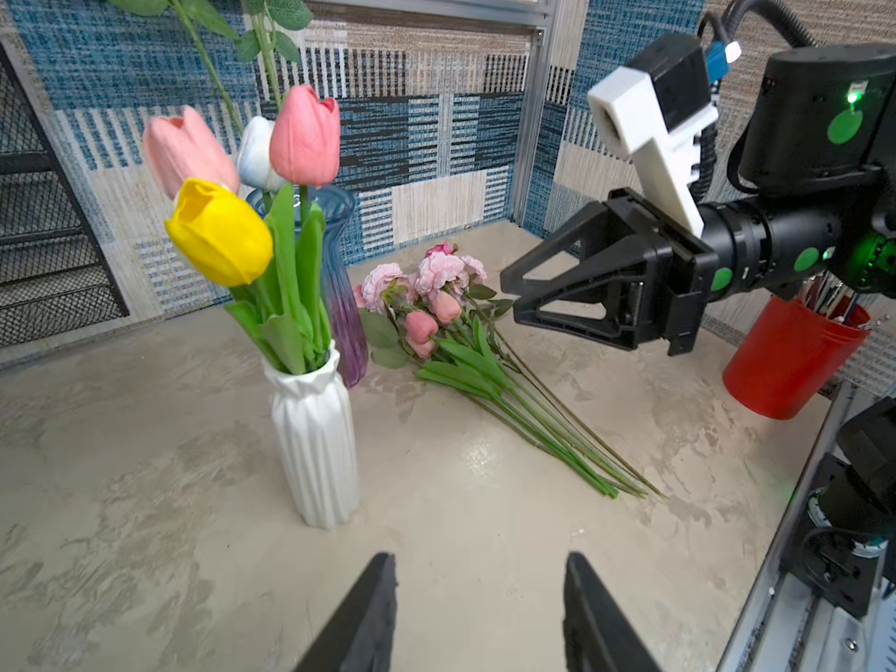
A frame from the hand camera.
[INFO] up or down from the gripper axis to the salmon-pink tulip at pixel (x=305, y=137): up
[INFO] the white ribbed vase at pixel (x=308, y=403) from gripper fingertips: 23cm
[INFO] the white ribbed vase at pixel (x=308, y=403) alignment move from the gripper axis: left: 13cm and down: 8cm
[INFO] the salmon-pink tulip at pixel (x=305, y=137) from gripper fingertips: 20cm
